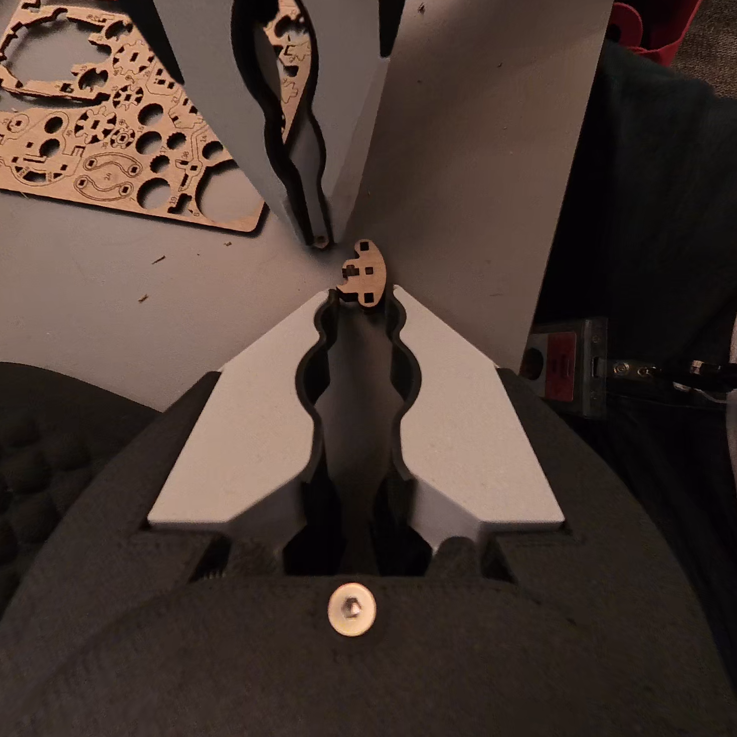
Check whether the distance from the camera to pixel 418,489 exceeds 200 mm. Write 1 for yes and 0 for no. 0
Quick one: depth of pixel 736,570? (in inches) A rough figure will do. 9 in
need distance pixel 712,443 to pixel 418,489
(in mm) 253 mm
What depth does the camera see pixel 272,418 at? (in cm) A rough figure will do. 8 cm
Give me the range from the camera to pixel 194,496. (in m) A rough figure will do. 0.07 m
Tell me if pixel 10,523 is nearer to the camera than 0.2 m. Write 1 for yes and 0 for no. 1
